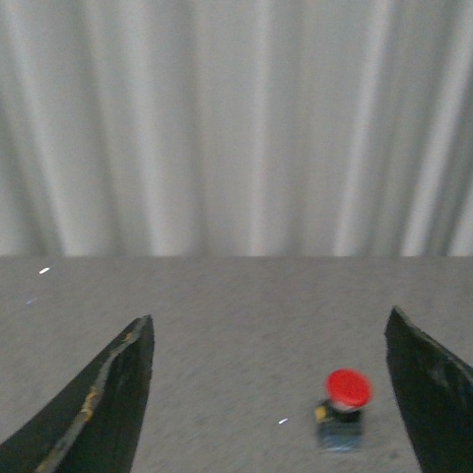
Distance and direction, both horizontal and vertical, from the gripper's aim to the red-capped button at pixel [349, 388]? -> 0.095 m to the right / 0.206 m down
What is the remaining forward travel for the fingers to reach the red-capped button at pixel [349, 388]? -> around 0.149 m
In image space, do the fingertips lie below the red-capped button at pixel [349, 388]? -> no
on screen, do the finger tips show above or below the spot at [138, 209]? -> below
